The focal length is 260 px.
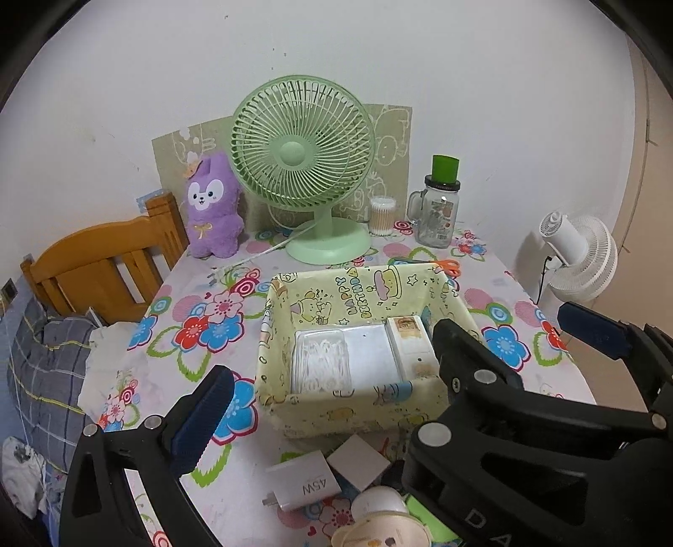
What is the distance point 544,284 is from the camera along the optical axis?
1.980ft

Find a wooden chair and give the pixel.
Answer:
(105,265)

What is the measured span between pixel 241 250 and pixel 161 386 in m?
0.333

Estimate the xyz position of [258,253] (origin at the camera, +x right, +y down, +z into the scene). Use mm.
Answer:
(-166, -85, 513)

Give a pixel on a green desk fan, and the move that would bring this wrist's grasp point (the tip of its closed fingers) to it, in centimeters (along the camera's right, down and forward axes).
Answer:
(303,168), offset (-4.8, -20.5, 19.0)

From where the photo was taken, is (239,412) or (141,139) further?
(141,139)

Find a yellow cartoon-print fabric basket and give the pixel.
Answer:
(358, 295)

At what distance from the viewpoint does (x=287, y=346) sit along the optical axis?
285 mm

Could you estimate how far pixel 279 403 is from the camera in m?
0.167

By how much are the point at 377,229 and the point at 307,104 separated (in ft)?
1.063

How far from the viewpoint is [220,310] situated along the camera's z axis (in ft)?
1.269

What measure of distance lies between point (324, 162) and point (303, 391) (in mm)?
285

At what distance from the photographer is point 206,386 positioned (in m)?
0.089

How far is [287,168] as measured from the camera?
318 mm

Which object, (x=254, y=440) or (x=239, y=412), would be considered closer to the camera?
(x=254, y=440)

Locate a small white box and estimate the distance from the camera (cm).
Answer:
[364,463], 19.4 cm

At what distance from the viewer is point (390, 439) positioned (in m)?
0.231

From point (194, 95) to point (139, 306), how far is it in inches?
25.73

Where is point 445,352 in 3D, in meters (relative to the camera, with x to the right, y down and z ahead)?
(0.039, 0.022, 0.088)

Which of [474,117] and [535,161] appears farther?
[535,161]

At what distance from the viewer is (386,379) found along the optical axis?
27.9 centimetres
